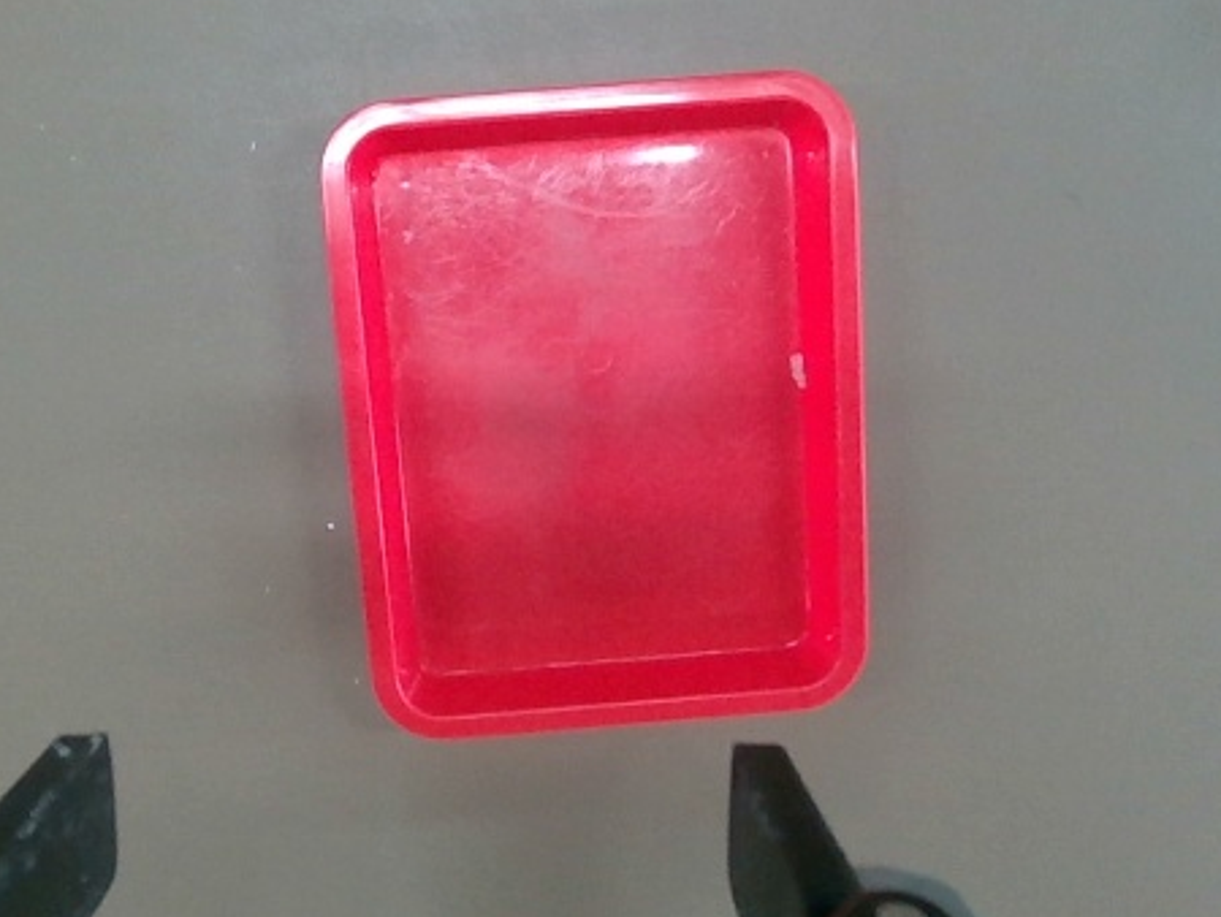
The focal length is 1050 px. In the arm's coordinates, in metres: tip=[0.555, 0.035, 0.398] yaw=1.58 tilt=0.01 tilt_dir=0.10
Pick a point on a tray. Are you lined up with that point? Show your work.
Tray: at (595, 283)
Going straight down, the gripper lands at: (475, 405)
Offset right in the image ≈ 0.064 m
Offset up in the image ≈ 0.063 m
Image right, in the arm's axes = (cos(yaw), sin(yaw)) = (cos(1.58), sin(1.58)) = (-0.009, 1.000)
Image up, in the arm's axes = (-sin(yaw), cos(yaw)) = (-1.000, -0.009)
Move = offset right × image right + offset up × image up = 0.064 × (-0.009, 1.000) + 0.063 × (-1.000, -0.009) = (-0.064, 0.063) m
Goal = tip + move = (0.555, 0.035) + (-0.064, 0.063) = (0.491, 0.098) m
Length of the move = √((-0.064)² + 0.063²) = 0.090 m
Lined up (within 0.02 m)? 0.090 ≥ 0.02, so no
